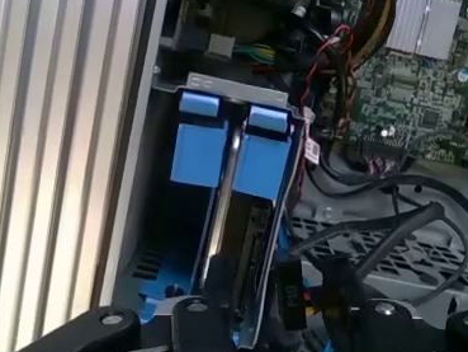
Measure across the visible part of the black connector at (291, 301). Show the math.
True size ≈ 2.3 cm
Endpoints: (288, 260), (293, 329)
Apparent size = √((293 - 288)² + (329 - 260)²) = 69 px
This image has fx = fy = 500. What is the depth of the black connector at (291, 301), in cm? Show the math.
Distance from the camera = focal length × true size / apparent size = 500 × 2.3 / 69 = 16.7 cm
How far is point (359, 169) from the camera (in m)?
0.365
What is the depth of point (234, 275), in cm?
23.4
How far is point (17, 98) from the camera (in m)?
0.373
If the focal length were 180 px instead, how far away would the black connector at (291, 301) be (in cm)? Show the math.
Distance from the camera = focal length × true size / apparent size = 180 × 2.3 / 69 = 6.0 cm
